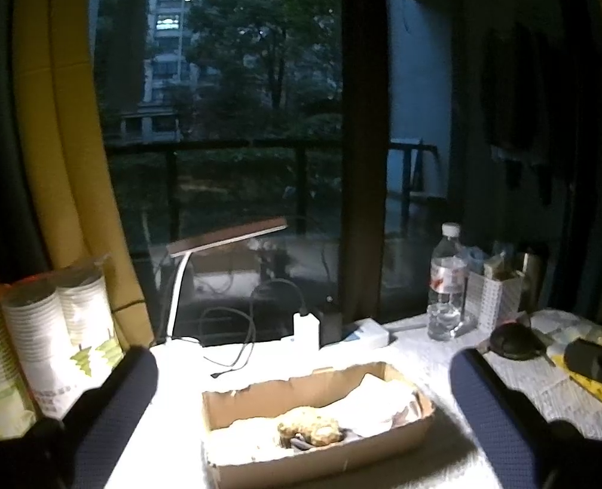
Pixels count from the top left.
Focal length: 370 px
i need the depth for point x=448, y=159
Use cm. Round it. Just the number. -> 80
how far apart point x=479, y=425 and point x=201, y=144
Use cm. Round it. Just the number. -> 63
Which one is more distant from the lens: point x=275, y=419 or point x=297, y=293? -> point x=297, y=293
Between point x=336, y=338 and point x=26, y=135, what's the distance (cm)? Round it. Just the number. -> 59
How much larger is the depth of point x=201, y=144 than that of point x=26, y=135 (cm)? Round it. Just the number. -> 24
